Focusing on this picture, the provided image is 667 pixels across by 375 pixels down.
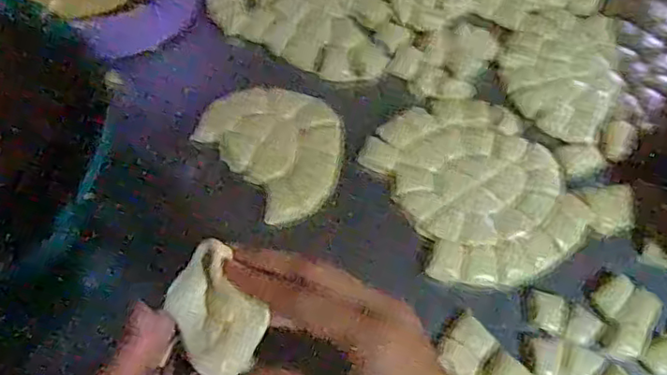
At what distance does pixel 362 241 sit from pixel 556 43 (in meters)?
0.344

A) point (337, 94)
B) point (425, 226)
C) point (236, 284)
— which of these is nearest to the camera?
point (236, 284)

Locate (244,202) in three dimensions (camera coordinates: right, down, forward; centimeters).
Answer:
(-9.2, 1.6, 63.1)

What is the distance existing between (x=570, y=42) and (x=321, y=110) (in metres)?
0.308

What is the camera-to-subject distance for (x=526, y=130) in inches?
27.26

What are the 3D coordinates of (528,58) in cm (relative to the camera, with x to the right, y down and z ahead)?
(22.8, -15.0, 72.9)

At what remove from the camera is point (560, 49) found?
73.5cm

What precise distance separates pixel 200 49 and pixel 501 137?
0.352 m

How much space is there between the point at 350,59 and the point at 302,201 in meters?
0.190

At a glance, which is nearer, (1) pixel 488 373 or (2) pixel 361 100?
(1) pixel 488 373

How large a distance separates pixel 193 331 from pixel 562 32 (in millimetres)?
606

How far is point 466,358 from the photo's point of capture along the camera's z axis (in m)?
0.580

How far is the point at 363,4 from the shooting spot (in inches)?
29.69

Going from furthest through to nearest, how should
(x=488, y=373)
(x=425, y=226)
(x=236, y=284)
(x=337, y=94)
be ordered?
(x=337, y=94) → (x=425, y=226) → (x=488, y=373) → (x=236, y=284)

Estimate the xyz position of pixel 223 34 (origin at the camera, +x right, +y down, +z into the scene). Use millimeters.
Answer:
(-128, -178, 723)

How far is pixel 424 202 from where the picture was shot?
64.7 cm

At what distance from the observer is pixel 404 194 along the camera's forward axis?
65.0 cm

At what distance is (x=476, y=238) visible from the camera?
633mm

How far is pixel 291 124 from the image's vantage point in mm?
682

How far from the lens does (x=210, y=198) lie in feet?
2.045

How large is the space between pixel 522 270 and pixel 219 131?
0.347 m

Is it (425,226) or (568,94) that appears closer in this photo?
(425,226)

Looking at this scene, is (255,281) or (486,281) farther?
(486,281)
